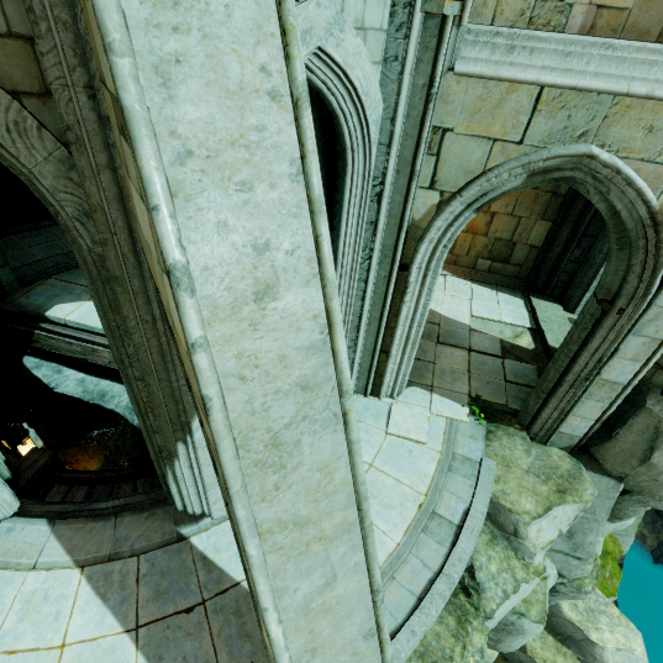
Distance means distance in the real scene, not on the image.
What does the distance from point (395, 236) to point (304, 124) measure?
4.42m

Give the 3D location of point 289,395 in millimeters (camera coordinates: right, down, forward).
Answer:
(-224, 344, 2069)

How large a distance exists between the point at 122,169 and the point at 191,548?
519 centimetres

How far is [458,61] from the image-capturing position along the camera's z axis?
4888 mm

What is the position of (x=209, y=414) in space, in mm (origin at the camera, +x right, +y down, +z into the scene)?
(-584, 398, 1853)

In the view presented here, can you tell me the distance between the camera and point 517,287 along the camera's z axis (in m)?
12.3

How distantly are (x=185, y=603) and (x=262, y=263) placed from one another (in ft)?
17.5

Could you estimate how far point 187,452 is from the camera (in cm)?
499

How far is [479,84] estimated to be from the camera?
4925 mm

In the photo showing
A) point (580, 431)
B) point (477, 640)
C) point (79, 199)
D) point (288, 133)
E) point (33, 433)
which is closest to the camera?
point (288, 133)

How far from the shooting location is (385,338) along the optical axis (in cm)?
747

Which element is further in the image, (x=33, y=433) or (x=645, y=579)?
(x=645, y=579)

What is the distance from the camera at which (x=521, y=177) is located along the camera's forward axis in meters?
5.36

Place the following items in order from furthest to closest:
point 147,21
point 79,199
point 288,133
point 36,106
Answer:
point 79,199 > point 36,106 > point 288,133 > point 147,21

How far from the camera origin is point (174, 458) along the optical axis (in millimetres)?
5048

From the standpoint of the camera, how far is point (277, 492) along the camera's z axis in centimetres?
212

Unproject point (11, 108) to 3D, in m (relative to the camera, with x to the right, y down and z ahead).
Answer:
(-2.09, -1.45, 2.63)

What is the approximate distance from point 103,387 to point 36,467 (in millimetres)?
3946

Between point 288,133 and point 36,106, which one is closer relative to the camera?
point 288,133

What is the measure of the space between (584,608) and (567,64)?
14.1 meters

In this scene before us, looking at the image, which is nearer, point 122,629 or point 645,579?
point 122,629

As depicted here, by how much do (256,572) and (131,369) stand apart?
2.78 meters

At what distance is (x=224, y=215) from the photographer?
1.78 m
